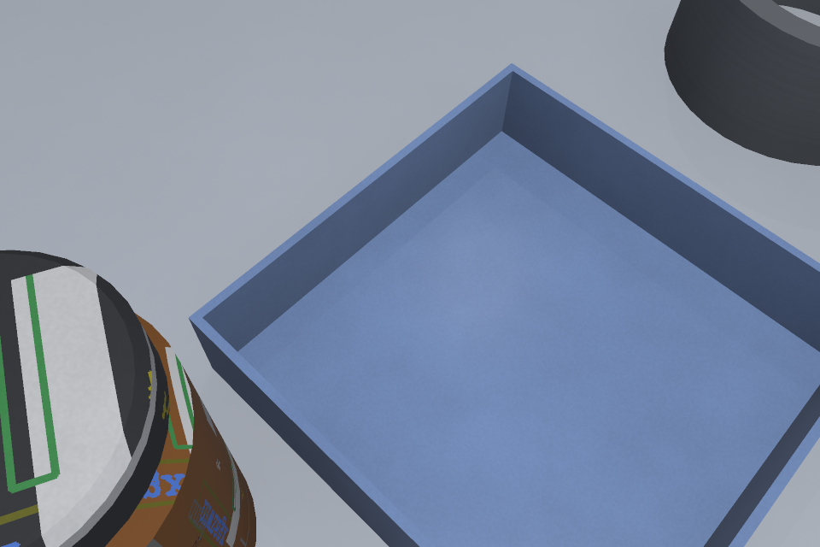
From where the camera is, is the surface at (52, 453) the more distant one compared to the surface at (680, 297)?
a: Yes
b: No
Answer: b
Work out how far the surface at (52, 453) is from the surface at (810, 95).
a: 23.9 cm
b: 39.8 cm
Answer: a
Estimate depth: the surface at (555, 179).
a: 25.8 cm
b: 46.5 cm
c: 7.9 cm
d: 14.3 cm
Answer: a
The surface at (384, 493) or the surface at (399, 65): which one is nearer the camera?
a: the surface at (399, 65)
b: the surface at (384, 493)
Answer: b
I'd like to know the distance between the surface at (278, 365) and the surface at (555, 179).
a: 11.1 cm
b: 62.1 cm
c: 35.0 cm
d: 19.7 cm
Answer: a
Is the gap between the camera and the surface at (810, 95) smaller than 40 cm?
a: Yes
b: No
Answer: a
Could you estimate how far the surface at (278, 365) is from the camera?
a: 10.7 cm
b: 22.0 cm
Answer: b
